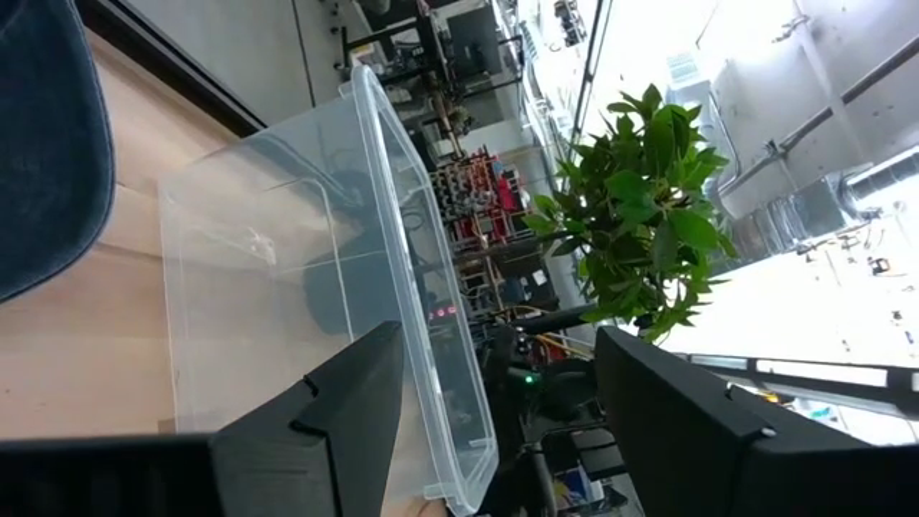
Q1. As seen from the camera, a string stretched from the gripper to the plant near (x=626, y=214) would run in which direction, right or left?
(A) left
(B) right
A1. (B)

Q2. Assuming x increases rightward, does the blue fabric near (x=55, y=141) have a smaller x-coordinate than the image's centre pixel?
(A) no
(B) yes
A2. (B)

